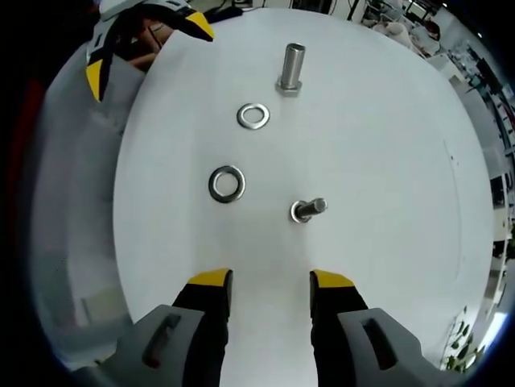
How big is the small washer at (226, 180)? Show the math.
True size: about 3.6 cm
Edges: (226, 165), (226, 202)
Size in the image = 202 - 165 = 37 px
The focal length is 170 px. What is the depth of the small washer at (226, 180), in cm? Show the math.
Distance = focal length * true size / size in the image = 170 * 3.6 / 37 = 16.5 cm
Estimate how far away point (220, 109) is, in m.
0.176
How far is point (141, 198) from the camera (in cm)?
15.7
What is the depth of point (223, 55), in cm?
19.7
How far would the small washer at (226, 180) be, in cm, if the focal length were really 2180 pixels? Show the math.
Distance = focal length * true size / size in the image = 2180 * 3.6 / 37 = 212.1 cm
